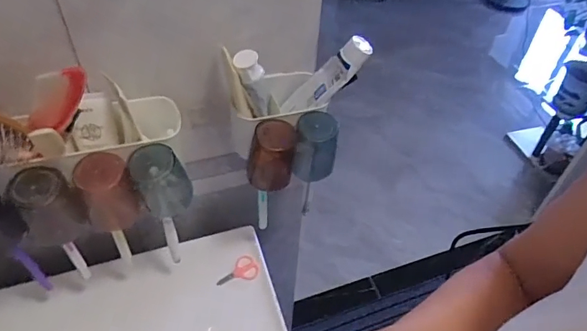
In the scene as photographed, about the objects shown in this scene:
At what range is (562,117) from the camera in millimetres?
1800

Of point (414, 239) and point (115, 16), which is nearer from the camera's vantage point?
point (115, 16)

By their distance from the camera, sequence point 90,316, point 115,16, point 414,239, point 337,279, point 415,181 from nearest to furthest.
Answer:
point 115,16
point 90,316
point 337,279
point 414,239
point 415,181

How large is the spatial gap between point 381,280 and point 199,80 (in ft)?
3.926

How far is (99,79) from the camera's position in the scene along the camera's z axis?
0.531 meters

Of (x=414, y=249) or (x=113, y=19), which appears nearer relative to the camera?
(x=113, y=19)

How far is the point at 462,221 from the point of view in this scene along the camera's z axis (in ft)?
6.034

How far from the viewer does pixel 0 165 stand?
0.487 m

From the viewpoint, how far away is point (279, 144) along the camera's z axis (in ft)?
1.775

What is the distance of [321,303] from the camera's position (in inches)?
58.81

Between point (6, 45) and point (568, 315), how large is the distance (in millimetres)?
561

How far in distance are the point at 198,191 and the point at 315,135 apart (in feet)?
0.880

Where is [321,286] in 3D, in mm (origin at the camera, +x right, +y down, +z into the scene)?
(98, 421, 1542)

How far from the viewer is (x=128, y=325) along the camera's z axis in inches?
26.66

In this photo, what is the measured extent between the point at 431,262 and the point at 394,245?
0.160 metres

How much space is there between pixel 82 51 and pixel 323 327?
116.4cm

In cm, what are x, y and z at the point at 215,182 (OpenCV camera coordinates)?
(-12.8, 2.8, 73.5)

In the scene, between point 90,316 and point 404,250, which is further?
point 404,250

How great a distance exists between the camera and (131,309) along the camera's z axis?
2.240 feet

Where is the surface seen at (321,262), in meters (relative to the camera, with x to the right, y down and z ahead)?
(0.103, 0.353, 1.605)

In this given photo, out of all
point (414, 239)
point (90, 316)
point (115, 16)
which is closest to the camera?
point (115, 16)

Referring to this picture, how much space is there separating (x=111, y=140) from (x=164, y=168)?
2.92 inches

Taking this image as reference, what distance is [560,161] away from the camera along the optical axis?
6.315 ft
